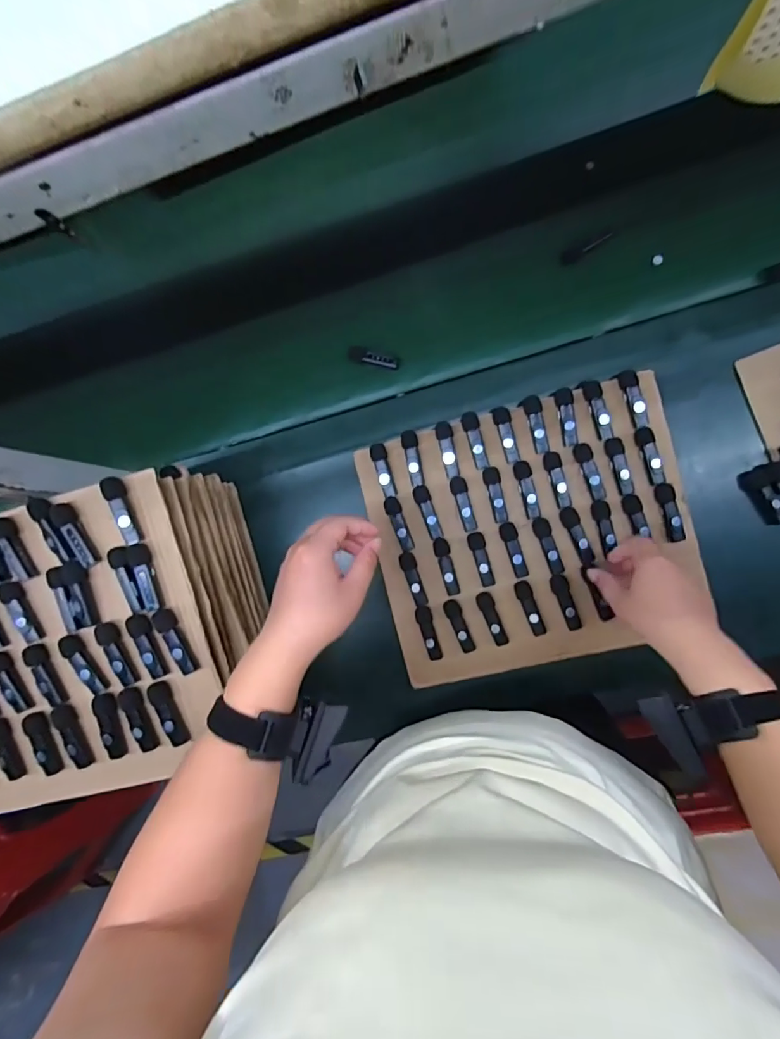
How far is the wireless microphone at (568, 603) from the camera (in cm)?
55.6
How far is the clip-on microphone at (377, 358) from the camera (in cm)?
61.4
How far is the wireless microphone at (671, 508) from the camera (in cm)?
53.5
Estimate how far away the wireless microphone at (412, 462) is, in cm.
57.6
